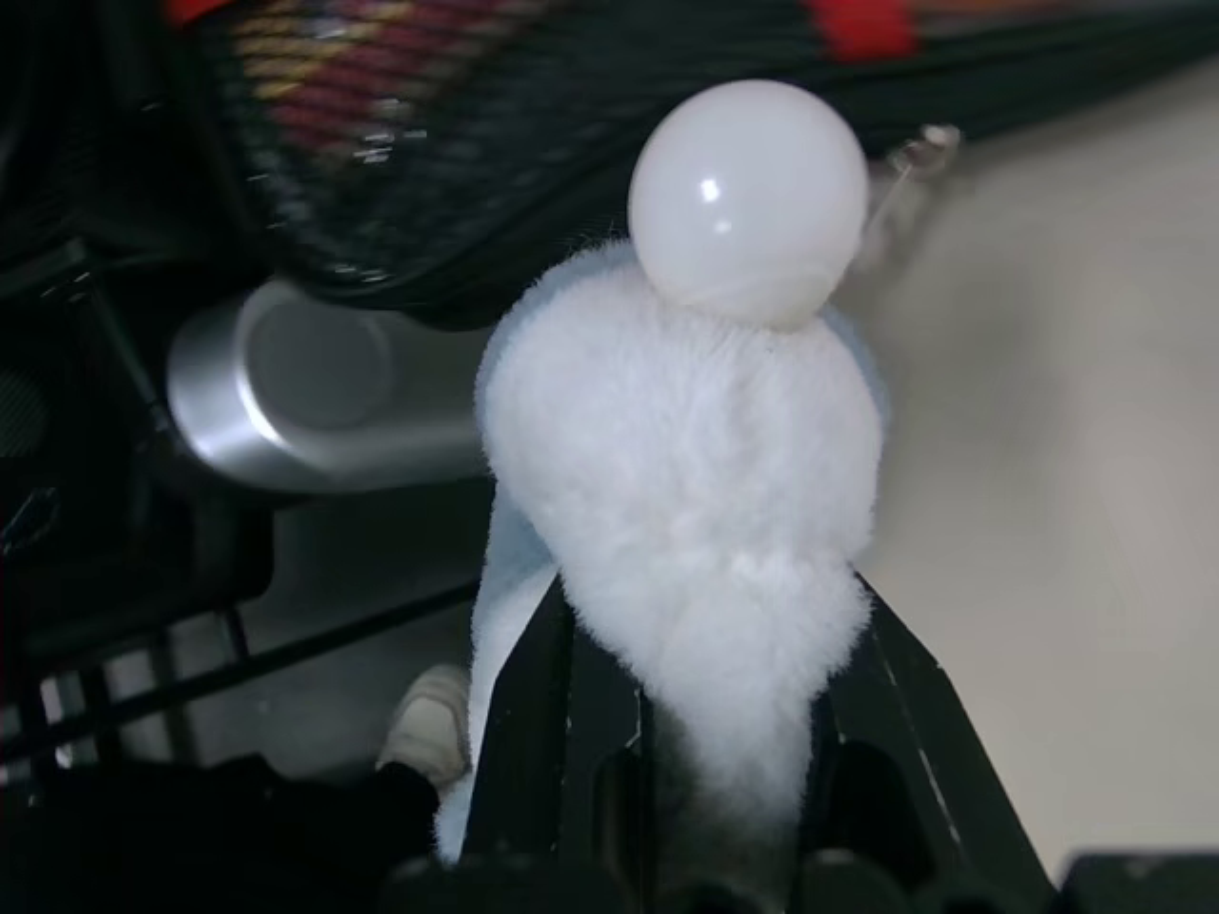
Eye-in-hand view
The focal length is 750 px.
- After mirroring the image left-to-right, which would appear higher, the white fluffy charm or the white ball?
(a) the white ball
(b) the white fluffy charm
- a
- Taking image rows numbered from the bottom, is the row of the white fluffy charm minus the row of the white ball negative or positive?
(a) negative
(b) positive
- a
